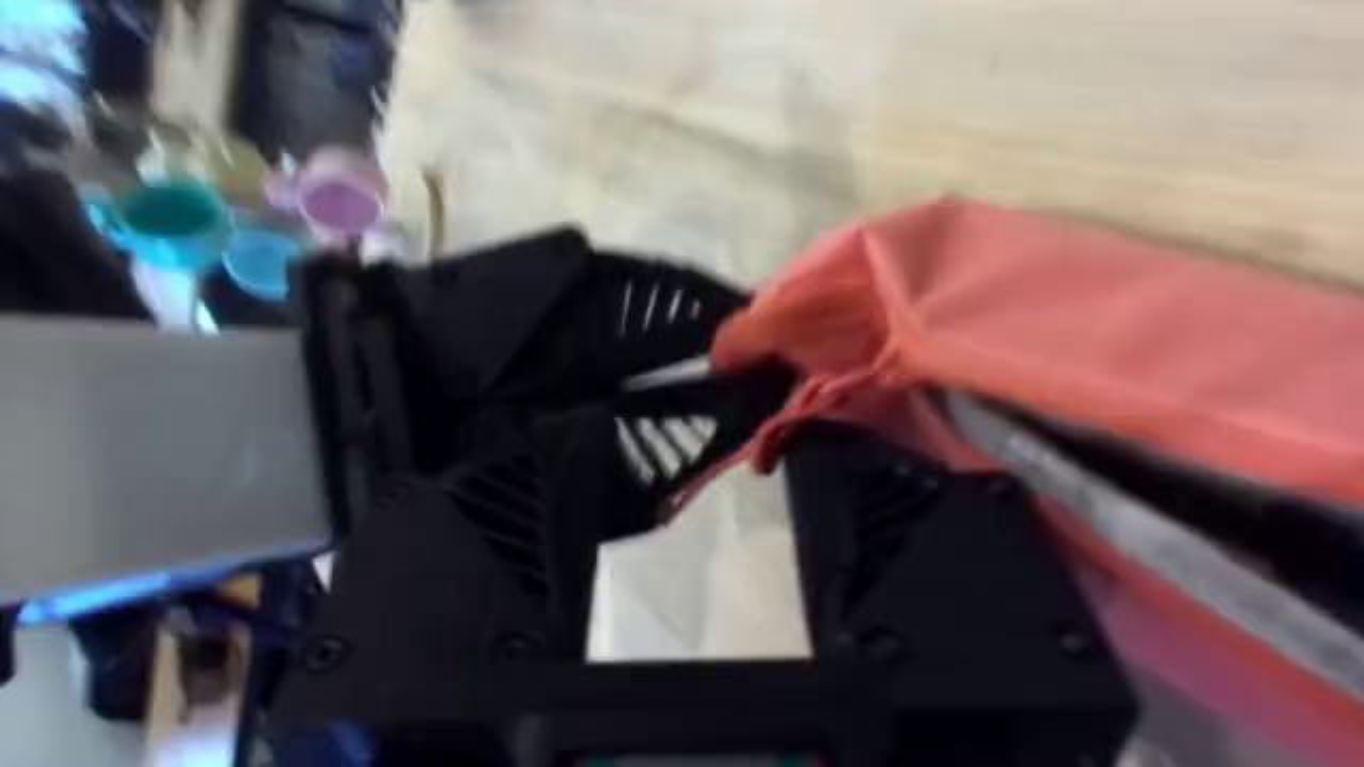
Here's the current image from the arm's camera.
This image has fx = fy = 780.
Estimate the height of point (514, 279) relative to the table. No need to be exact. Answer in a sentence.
Its height is 135 mm.

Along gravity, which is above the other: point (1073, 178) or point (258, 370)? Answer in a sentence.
Point (258, 370) is higher.

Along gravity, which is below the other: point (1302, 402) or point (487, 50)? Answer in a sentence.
It's point (487, 50).

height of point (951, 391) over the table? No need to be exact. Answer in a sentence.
It's 80 mm up.

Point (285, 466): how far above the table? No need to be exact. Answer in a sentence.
Its height is 187 mm.

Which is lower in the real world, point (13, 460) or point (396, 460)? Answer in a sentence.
It's point (396, 460).

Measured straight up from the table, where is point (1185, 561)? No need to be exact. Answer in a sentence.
Its height is 85 mm.

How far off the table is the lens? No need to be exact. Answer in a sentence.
It's 238 mm up.

